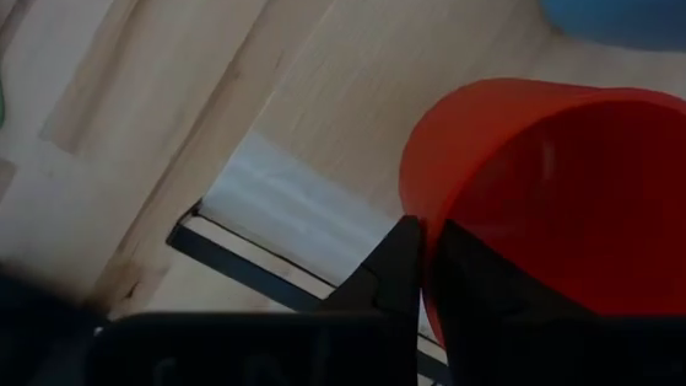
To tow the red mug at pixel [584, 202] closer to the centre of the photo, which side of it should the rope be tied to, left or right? left
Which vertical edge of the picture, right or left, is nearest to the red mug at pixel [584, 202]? right
